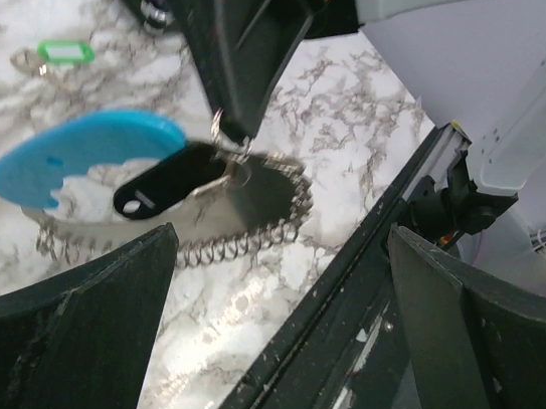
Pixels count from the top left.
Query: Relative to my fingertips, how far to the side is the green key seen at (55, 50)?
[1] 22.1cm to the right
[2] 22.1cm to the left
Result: [2]
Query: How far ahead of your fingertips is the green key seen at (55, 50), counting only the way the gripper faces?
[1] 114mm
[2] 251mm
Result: [2]
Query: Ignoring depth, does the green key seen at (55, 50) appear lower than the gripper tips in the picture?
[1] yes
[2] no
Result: [2]
